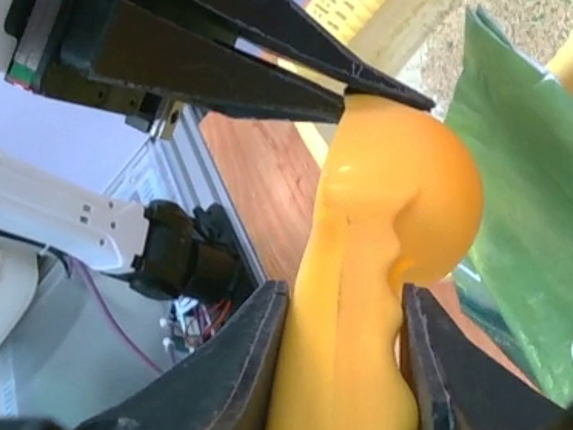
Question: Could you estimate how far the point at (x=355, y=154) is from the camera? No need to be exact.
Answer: 18 cm.

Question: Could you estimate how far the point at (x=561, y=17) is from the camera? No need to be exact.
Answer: 55 cm.

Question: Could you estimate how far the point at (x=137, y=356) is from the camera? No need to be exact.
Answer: 83 cm.

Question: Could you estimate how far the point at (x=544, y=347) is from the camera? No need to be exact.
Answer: 26 cm.

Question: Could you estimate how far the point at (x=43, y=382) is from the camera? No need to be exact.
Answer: 96 cm.

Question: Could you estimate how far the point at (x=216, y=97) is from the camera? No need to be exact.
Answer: 20 cm.

